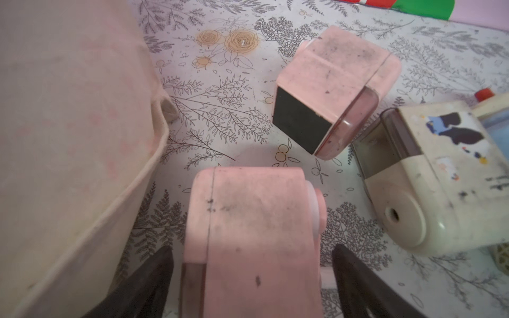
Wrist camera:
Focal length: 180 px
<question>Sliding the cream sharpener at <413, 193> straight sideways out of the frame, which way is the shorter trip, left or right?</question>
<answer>right</answer>
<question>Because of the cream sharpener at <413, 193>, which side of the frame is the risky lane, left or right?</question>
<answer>right</answer>
